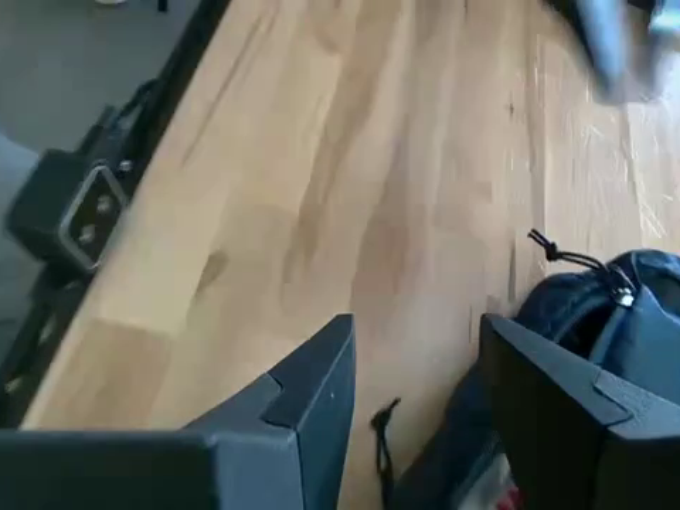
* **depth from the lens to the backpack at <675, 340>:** 0.211 metres
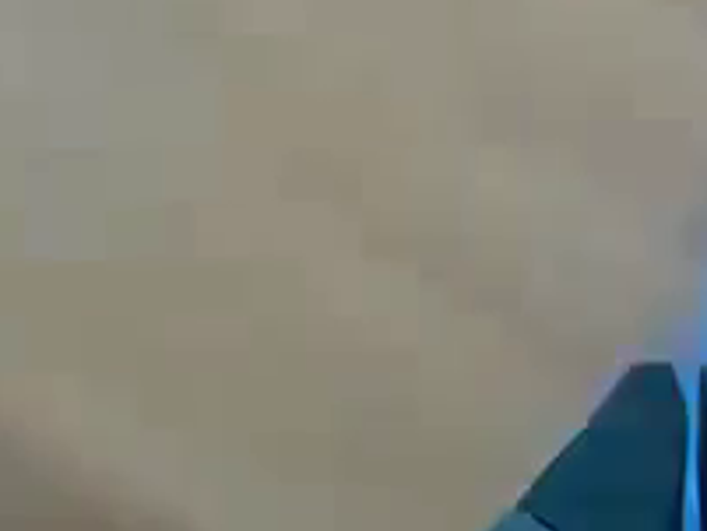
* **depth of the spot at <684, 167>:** 0.222 metres
